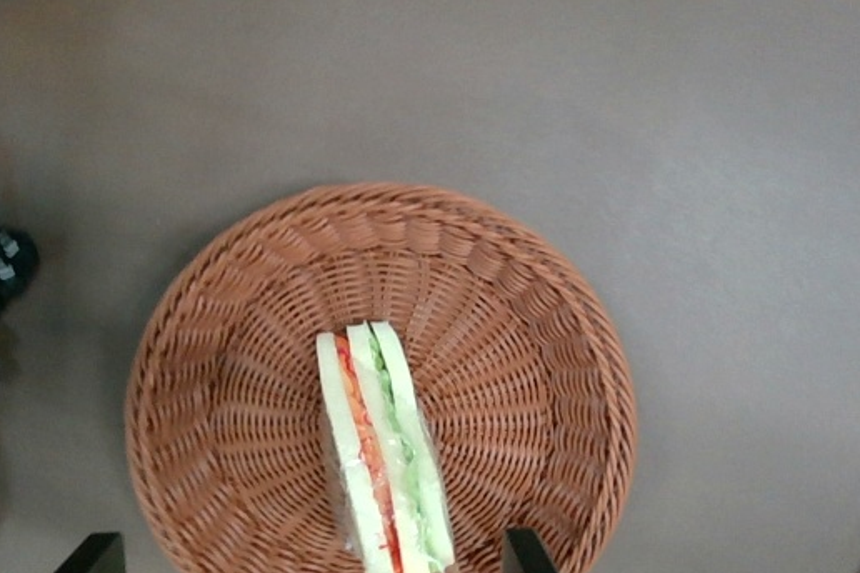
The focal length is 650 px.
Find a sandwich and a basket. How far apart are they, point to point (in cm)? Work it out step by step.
Sandwich: at (385, 458), depth ≈ 33.8 cm
Basket: at (219, 420), depth ≈ 41.4 cm
Difference across the image ≈ 10.9 cm
Depth difference = 41.4 − 33.8 = 7.6 cm
Distance = √(difference across the image² + depth difference²) = √(10.9² + 7.6²) = 13.3 cm
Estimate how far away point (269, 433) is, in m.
0.413
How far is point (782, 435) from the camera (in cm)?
42.5
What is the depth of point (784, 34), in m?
0.380
